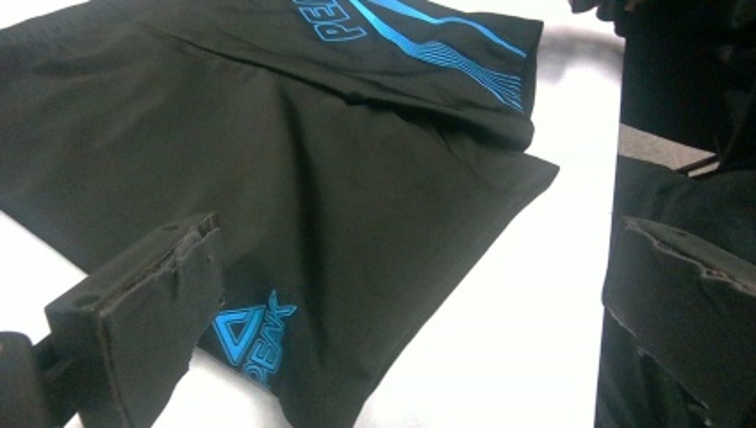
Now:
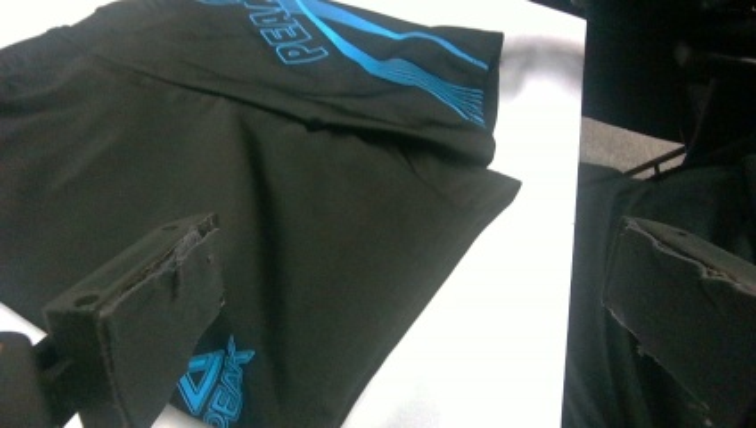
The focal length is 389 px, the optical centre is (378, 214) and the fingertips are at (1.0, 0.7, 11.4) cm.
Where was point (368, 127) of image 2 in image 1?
[406, 104]
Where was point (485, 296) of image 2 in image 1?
[520, 277]
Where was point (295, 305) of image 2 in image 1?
[333, 270]
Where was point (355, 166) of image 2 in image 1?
[393, 141]
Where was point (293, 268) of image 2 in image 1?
[332, 234]
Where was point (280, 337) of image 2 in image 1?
[321, 298]
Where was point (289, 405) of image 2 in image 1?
[328, 362]
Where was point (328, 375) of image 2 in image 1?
[367, 336]
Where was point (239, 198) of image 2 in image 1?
[279, 164]
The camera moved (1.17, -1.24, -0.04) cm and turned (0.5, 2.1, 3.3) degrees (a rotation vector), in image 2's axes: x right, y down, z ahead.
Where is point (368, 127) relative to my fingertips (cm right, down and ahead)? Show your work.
Match in image 1: (406, 104)
Lens distortion: small
Without the rotation = (406, 104) rotated by (-0.5, -2.1, -3.3) degrees = (385, 107)
Disparity in y = 107 − 127 = -20 px
Pixels from centre = 107 − 214 = -107 px
Depth = (focal length × move down − pixels from centre × move ahead) ÷ disparity = (389 × (-1.24) − (-107) × (-0.04)) ÷ (-20) = (-482.36 − 4.28) ÷ (-20) = -486.64 ÷ (-20) = 24.3 cm
Right of the camera = (x − centre x) × depth ÷ focal length = (368 − 378) × 24.3 ÷ 389 = -0.6 cm
Down from the camera = (y − centre y) × depth ÷ focal length = (127 − 214) × 24.3 ÷ 389 = -5.4 cm
From the fingertips = (right, down, depth) − fingertips = (-0.6, -5.4, 24.3) − (1.0, 0.7, 11.4) = (-1.6, -6.1, 12.9) cm
Between the fingers? no
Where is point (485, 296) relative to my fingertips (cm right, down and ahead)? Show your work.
Match in image 1: (520, 277)
Lens distortion: small
Without the rotation = (520, 277) rotated by (-0.5, -2.1, -3.3) degrees = (508, 272)
Disparity in y = 272 − 296 = -24 px
Pixels from centre = 272 − 214 = 58 px
Depth = (focal length × move down − pixels from centre × move ahead) ÷ disparity = (389 × (-1.24) − 58 × (-0.04)) ÷ (-24) = (-482.36 − (-2.32)) ÷ (-24) = -480.04 ÷ (-24) = 20.0 cm
Right of the camera = (x − centre x) × depth ÷ focal length = (485 − 378) × 20.0 ÷ 389 = 5.5 cm
Down from the camera = (y − centre y) × depth ÷ focal length = (296 − 214) × 20.0 ÷ 389 = 4.2 cm
From the fingertips = (right, down, depth) − fingertips = (5.5, 4.2, 20.0) − (1.0, 0.7, 11.4) = (4.5, 3.5, 8.6) cm
Between the fingers? no
